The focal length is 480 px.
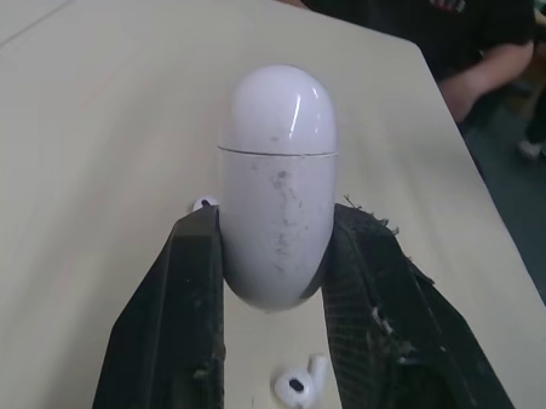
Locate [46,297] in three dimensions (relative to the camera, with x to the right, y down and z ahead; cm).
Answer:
(-9.4, 3.9, 19.3)

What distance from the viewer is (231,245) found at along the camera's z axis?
3.16 inches

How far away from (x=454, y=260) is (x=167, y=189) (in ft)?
0.597

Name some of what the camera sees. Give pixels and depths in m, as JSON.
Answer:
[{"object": "rounded lid", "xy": [282, 105], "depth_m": 0.076}]

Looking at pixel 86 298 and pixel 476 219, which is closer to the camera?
pixel 86 298

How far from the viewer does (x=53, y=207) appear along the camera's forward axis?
23.1cm

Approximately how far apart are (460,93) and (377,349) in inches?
38.19

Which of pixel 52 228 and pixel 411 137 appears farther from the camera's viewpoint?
pixel 411 137

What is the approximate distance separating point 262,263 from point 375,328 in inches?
0.81

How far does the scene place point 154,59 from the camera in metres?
0.394

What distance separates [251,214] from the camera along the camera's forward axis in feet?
0.251

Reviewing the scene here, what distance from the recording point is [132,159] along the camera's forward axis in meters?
0.280

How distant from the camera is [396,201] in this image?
337 mm

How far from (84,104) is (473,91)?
827 mm

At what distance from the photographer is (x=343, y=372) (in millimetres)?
77

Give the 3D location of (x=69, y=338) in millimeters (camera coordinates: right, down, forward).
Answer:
(-80, 53, 183)

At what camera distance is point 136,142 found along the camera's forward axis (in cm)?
29.4

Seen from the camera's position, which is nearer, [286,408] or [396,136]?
[286,408]
